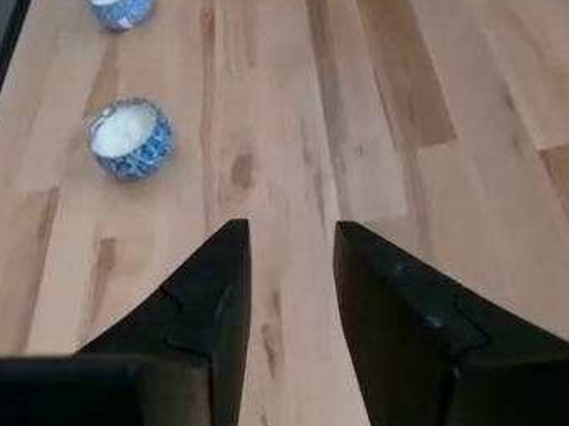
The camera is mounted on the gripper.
The TCP must translate sideways to align with the blue patterned candle tin at (132,134), by 10.0 centimetres to the left.
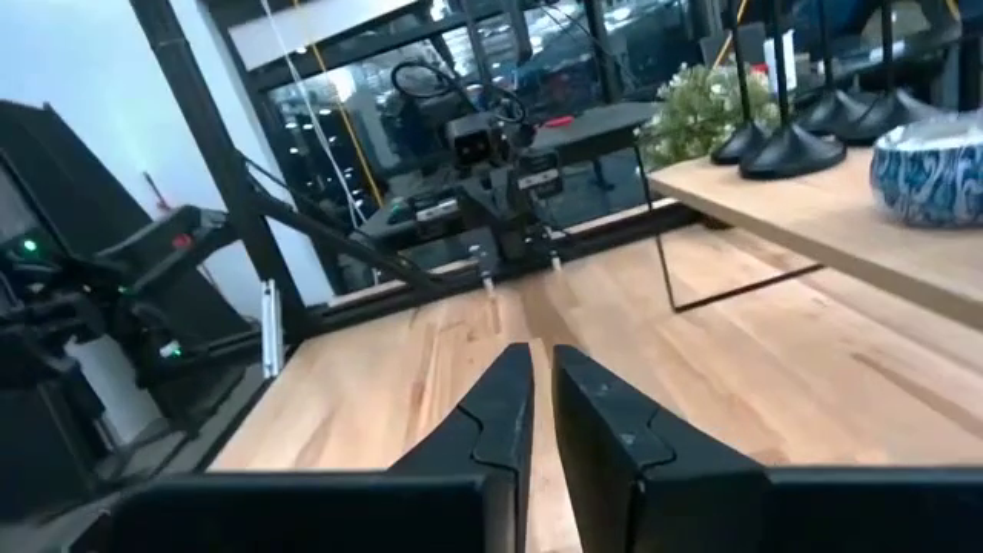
The TCP must translate sideways to align with the blue patterned candle cup, by 16.2 centimetres to the right.
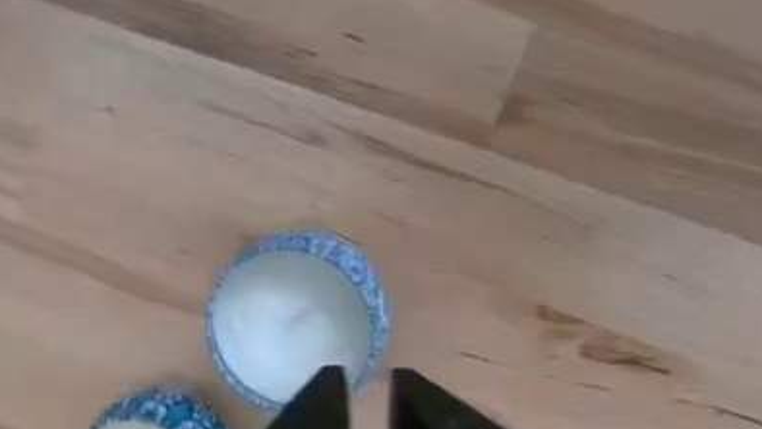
The TCP must translate sideways to align with the blue patterned candle cup at (298,314), by 1.7 centimetres to the left.
